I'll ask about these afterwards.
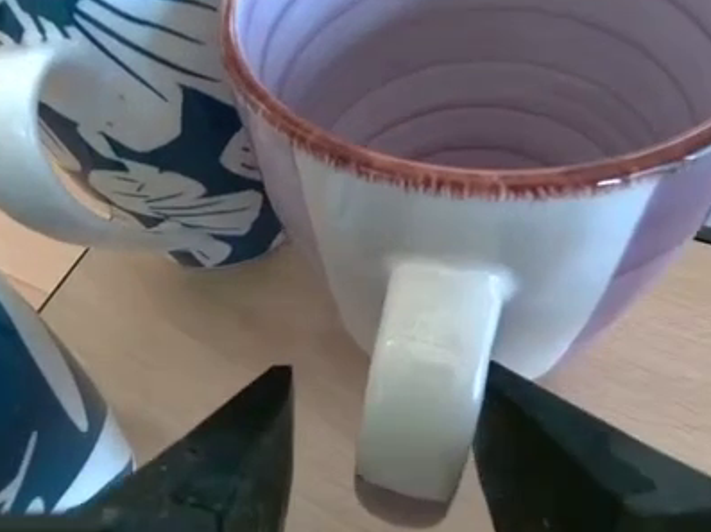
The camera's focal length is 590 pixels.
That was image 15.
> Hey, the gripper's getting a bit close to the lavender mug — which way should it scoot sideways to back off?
Left.
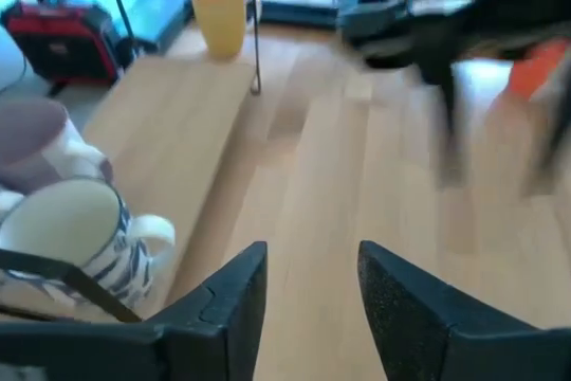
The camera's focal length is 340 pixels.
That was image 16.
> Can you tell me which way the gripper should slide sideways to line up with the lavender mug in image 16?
Left.
